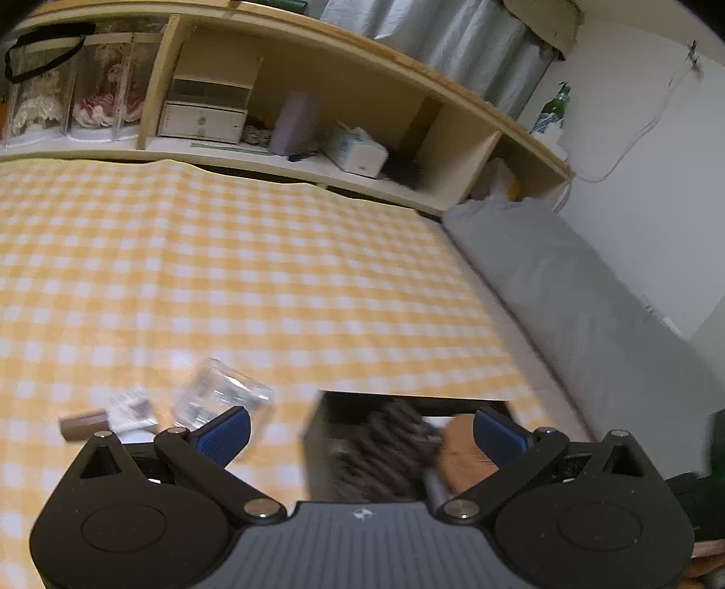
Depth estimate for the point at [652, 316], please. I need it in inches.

21.1 in

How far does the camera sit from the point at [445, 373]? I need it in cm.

39.8 cm

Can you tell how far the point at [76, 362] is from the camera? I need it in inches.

8.3 in

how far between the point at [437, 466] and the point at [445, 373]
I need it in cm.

17.0 cm

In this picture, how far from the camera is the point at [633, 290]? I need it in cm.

65.7 cm

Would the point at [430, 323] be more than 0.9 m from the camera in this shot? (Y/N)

N

